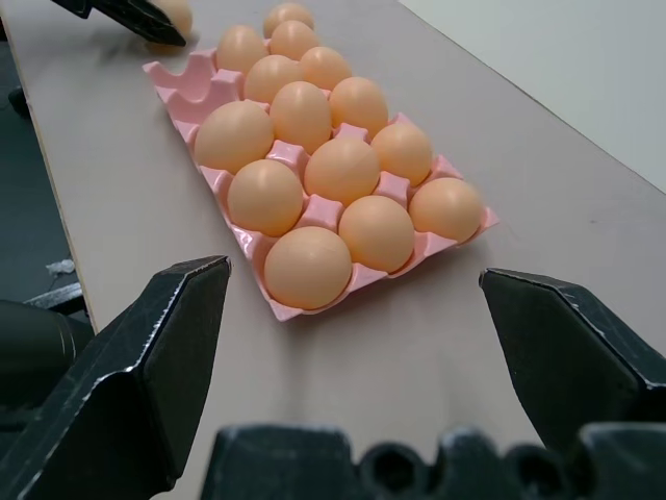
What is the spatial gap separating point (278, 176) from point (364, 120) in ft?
0.281

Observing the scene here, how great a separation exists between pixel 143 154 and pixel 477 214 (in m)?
0.218

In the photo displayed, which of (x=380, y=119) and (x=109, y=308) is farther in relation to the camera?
(x=380, y=119)

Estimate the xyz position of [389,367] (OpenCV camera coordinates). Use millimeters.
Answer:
(29, 55, 192)

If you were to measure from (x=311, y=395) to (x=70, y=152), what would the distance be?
0.747ft

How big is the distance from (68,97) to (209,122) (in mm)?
161

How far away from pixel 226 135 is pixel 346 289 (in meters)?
0.110

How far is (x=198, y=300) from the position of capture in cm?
7.7

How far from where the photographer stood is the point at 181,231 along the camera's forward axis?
0.786 ft

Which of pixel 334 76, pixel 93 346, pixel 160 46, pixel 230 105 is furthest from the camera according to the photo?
pixel 160 46

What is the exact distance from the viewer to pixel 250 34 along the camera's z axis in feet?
1.000

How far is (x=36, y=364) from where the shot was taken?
38.1 cm

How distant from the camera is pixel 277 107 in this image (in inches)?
9.80

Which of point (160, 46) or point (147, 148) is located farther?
point (160, 46)

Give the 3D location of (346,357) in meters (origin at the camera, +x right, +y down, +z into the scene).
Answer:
(0.009, 0.051, 0.195)

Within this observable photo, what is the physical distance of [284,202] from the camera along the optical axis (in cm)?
20.5

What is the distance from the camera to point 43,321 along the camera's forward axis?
0.416 meters

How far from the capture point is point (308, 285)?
183 millimetres

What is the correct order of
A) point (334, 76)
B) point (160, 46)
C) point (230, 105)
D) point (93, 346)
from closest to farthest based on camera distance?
1. point (93, 346)
2. point (230, 105)
3. point (334, 76)
4. point (160, 46)

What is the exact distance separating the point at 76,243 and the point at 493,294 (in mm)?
219

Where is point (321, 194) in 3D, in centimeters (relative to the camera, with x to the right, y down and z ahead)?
(-0.4, -3.0, 22.3)

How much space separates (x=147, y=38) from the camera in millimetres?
346

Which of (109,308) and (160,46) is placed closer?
(109,308)
